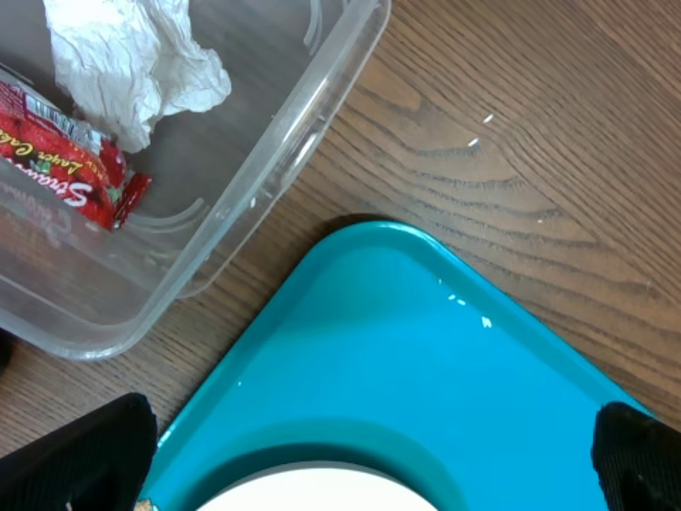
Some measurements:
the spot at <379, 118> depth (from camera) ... 9 in
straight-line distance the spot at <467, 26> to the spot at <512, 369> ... 8 in
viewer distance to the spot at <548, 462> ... 11 in
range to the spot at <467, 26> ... 9 in
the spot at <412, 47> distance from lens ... 9 in
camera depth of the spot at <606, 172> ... 10 in
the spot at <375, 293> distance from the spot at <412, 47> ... 5 in
